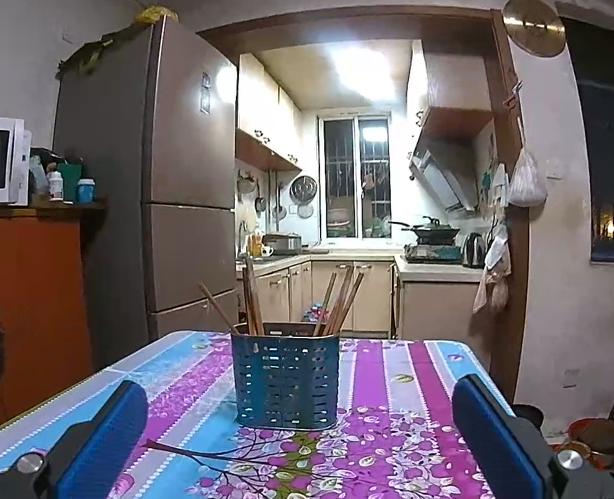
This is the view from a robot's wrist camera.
### which is nearer, the spot at pixel <124, 61> or the spot at pixel <41, 196>
Pretty sure it's the spot at pixel <41, 196>.

### need distance the spot at pixel <102, 100> to the spot at pixel <382, 51>
Use centimetres.
They're about 201.4 cm apart.

### The spot at pixel <395, 219> closer than the spot at pixel <102, 100>? Yes or no?
No

### Need the closer of the spot at pixel <316, 150> and the spot at pixel <483, 450> to the camera.
Going with the spot at pixel <483, 450>.

### Measure the straight-line distance from the spot at pixel <395, 219> to the spot at pixel <124, 61>. Use centimetres.
Roughly 309.6 cm.

### Straight-line distance, the spot at pixel <41, 196> to the spot at pixel <316, 150>, in centimetres?
Close to 318.9 cm.

### What's the camera's distance to the spot at pixel <382, 51>, in centimetres?
It's 240.4 cm away.

